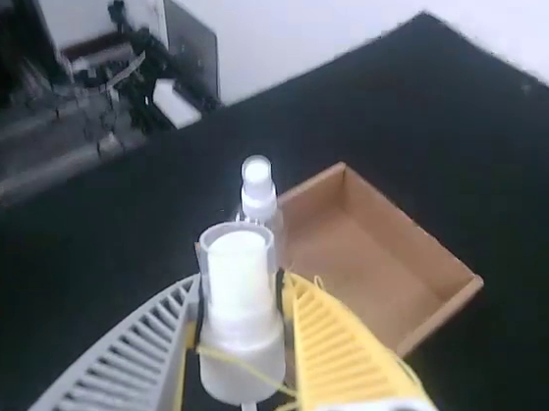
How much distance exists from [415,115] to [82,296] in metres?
0.431

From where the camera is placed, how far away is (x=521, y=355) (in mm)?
385

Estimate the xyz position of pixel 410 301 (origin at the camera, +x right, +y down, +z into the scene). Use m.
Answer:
(0.127, 0.090, 0.425)

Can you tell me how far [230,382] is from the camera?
0.128m

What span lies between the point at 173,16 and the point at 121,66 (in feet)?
1.024

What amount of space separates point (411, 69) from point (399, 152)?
161 mm

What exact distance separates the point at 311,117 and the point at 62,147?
103.2 centimetres

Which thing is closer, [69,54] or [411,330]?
[411,330]

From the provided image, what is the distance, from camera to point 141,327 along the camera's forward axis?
0.326ft

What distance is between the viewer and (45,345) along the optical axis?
15.27 inches

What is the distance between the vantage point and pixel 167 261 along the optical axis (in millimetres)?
438

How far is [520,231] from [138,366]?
1.493 feet

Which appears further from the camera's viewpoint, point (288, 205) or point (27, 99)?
point (27, 99)

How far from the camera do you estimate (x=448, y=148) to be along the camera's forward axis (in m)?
0.525

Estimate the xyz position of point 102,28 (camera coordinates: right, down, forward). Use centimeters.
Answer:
(-63.7, -65.6, 164.6)

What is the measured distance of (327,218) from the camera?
0.480m

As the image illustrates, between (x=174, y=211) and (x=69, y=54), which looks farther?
(x=69, y=54)

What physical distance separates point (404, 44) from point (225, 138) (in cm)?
30.4

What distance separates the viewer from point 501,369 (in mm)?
378

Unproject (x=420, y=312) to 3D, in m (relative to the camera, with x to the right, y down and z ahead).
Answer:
(0.135, 0.099, 0.418)

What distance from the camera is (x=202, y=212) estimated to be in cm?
47.9
